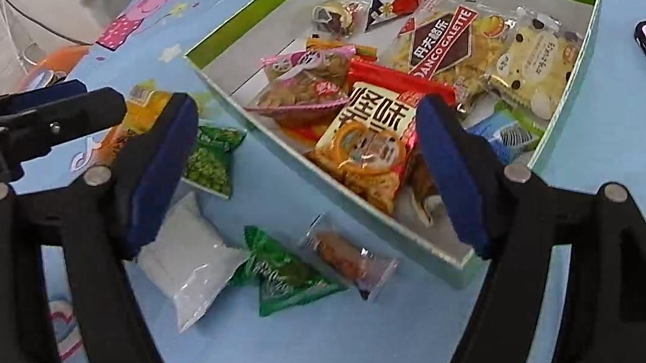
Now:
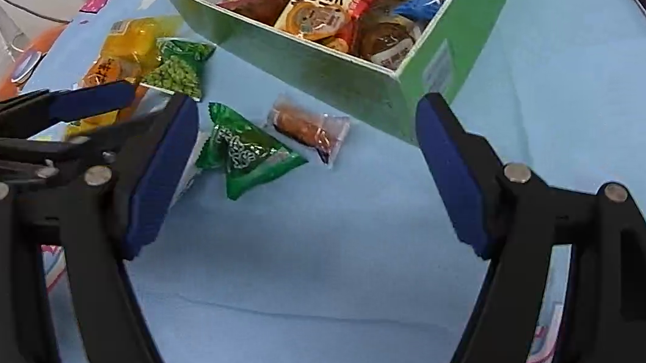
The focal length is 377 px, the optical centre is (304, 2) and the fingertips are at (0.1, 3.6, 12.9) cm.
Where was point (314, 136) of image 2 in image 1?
[358, 272]
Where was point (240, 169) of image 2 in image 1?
[276, 297]
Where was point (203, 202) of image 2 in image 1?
[232, 313]
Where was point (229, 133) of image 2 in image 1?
[267, 267]
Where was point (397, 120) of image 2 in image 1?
[447, 274]
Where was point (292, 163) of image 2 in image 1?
[331, 291]
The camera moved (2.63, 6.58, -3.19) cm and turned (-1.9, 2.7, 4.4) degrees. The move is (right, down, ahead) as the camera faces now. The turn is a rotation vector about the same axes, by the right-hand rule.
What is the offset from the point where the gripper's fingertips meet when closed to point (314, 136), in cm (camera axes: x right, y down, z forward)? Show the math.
In image 1: (358, 272)
Lens distortion: too large to triangulate
Depth ≈ 21.0 cm
Right of the camera ≈ 0.6 cm
Down from the camera ≈ 7.8 cm
Offset = (right, down, depth) - fingertips = (0.6, 7.8, 21.0) - (0.1, 3.6, 12.9) = (0.5, 4.2, 8.1) cm
Between the fingers? no
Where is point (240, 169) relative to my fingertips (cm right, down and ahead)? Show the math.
In image 1: (276, 297)
Lens distortion: too large to triangulate
Depth ≈ 20.6 cm
Right of the camera ≈ -3.8 cm
Down from the camera ≈ 9.9 cm
Offset = (right, down, depth) - fingertips = (-3.8, 9.9, 20.6) - (0.1, 3.6, 12.9) = (-3.9, 6.3, 7.7) cm
Between the fingers? no
